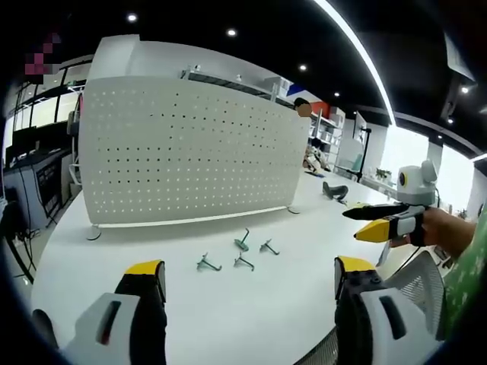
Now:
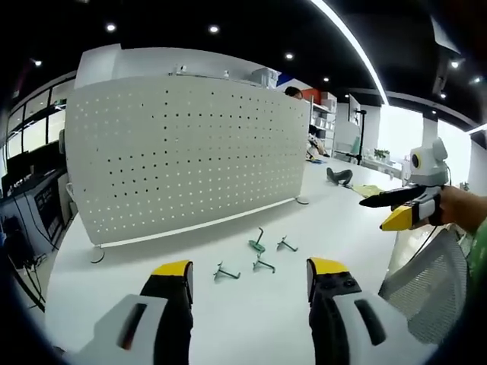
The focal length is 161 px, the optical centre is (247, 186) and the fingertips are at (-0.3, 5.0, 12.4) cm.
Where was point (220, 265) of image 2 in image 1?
[204, 256]
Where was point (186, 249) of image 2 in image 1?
[176, 240]
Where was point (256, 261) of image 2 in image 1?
[238, 258]
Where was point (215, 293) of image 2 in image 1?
[197, 281]
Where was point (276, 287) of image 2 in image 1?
[255, 283]
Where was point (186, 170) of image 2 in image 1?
[185, 167]
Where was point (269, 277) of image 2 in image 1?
[248, 274]
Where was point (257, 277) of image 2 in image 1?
[237, 273]
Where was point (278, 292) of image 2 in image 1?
[257, 288]
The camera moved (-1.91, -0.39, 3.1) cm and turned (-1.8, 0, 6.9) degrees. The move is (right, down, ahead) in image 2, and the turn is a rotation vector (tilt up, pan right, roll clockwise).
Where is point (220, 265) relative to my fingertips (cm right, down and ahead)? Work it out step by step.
Same point in image 1: (204, 256)
Lens distortion: small
With the camera's turn undone = (204, 256) rotated by (1.8, 0, -6.9) degrees = (213, 255)
Shift in y = 255 - 265 = -10 px
Pixels from centre = 255 - 186 = 69 px
Depth = (focal length * move down - pixels from centre * move ahead) / shift = (161 * (-0.39) - 69 * 3.1) / (-10) = (-62.79 - 213.9) / (-10) = -276.69 / (-10) = 27.7 cm
Right of the camera ~ -5.2 cm
Down from the camera ~ 14.9 cm
From the fingertips = (right, down, depth) - fingertips = (-5.2, 14.9, 27.7) - (-0.3, 5.0, 12.4) = (-4.9, 9.9, 15.3) cm
If I closed now, would that point be between the fingertips? no
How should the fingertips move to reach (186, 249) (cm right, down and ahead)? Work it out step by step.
Same point in image 1: (176, 240)
Lens distortion: too large to triangulate
Estimated depth ~ 32.2 cm
Right of the camera ~ -13.5 cm
Down from the camera ~ 14.1 cm
From the fingertips = (right, down, depth) - fingertips = (-13.5, 14.1, 32.2) - (-0.3, 5.0, 12.4) = (-13.2, 9.1, 19.8) cm
If I closed now, would that point be between the fingertips? no
